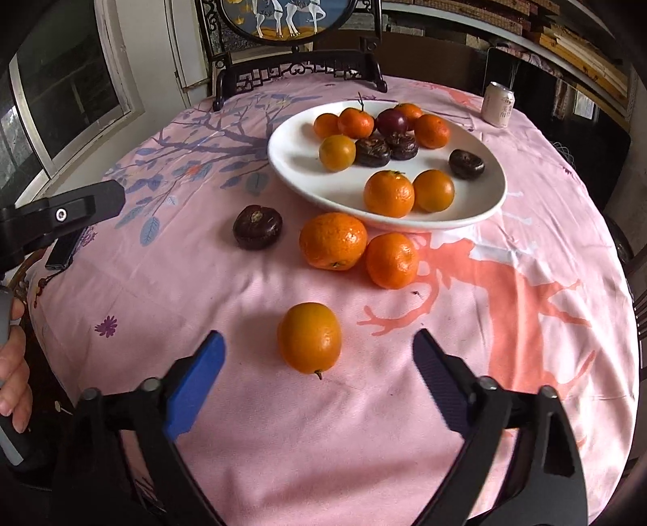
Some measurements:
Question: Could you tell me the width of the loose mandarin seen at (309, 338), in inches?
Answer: Roughly 1.4 in.

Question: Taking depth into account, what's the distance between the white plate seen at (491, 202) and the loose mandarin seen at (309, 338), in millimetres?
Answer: That's roughly 187 mm.

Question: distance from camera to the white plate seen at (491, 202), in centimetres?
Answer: 17.4 cm from the camera.

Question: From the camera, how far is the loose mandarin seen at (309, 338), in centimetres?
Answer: It's about 12.1 cm away.

